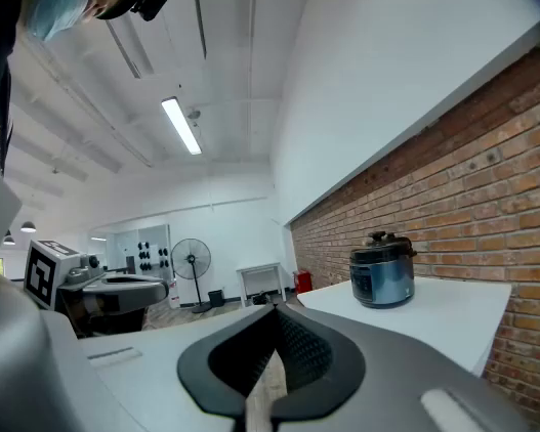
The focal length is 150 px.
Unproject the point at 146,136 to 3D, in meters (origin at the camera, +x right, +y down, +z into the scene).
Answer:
(-2.353, -1.548, 2.370)

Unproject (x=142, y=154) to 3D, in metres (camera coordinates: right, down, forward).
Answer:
(-2.684, -1.354, 2.690)

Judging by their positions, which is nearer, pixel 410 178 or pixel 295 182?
pixel 410 178

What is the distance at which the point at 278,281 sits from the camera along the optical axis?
9.589 feet

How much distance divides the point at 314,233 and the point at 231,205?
6.361ft

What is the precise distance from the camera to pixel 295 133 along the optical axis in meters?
1.775

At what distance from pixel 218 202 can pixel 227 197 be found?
0.224 meters

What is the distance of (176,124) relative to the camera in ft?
6.128

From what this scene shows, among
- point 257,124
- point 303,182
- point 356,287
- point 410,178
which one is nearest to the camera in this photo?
point 356,287

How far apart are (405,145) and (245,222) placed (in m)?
2.874

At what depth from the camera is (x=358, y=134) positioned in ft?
2.573

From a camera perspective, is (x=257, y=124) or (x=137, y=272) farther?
(x=137, y=272)

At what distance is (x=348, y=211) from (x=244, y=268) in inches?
85.78

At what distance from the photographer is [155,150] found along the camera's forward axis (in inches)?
111.63

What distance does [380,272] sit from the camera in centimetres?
43.2

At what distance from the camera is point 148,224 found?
2.984 m

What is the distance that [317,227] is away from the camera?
1862mm

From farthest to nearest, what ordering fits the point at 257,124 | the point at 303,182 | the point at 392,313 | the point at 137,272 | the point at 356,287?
the point at 137,272
the point at 257,124
the point at 303,182
the point at 356,287
the point at 392,313

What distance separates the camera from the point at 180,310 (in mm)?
2467

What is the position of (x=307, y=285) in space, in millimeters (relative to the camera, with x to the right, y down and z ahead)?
(587, 1070, 2215)

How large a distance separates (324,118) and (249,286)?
9.565 feet

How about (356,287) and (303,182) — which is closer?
(356,287)

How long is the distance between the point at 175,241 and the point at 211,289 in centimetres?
125.0
